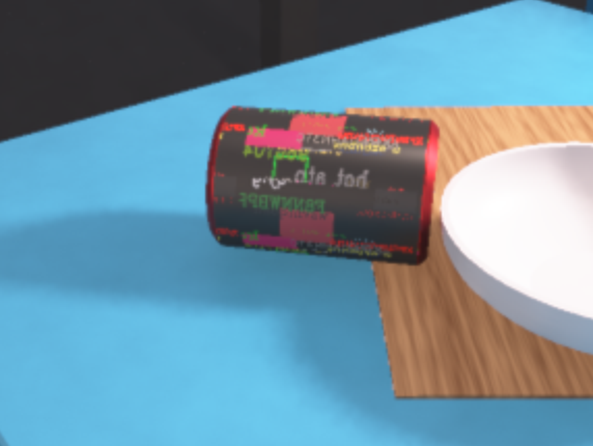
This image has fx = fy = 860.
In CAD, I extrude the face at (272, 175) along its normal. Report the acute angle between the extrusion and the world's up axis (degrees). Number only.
59
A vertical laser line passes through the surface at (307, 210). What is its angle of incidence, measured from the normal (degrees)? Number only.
83
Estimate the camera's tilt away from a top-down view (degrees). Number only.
60
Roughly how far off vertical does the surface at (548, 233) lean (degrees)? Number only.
67
